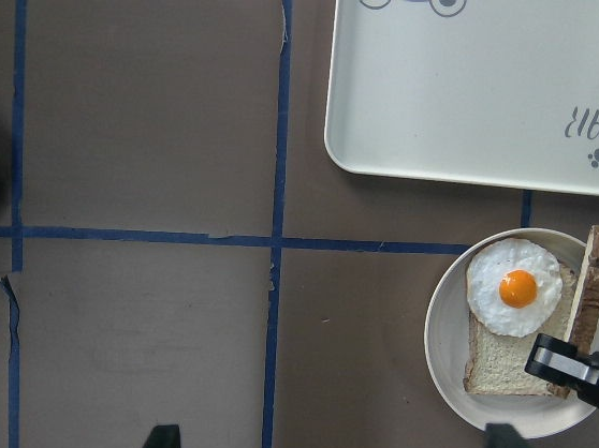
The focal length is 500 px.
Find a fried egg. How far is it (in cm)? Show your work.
Position in the image: (514, 275)
Endpoints: (514, 238), (514, 336)
Apparent span = 336 - 238 = 98 px
Physical span ~ 9.0 cm
Distance from the camera = focal length * physical span / apparent span = 500 * 9.0 / 98 = 45.9 cm
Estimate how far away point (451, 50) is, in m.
0.467
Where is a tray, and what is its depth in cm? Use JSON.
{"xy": [478, 91], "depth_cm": 47.0}
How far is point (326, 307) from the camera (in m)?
0.477
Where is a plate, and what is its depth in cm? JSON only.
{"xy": [538, 417], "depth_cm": 47.8}
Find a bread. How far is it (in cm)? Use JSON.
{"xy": [497, 359], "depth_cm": 46.9}
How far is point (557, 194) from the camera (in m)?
0.481
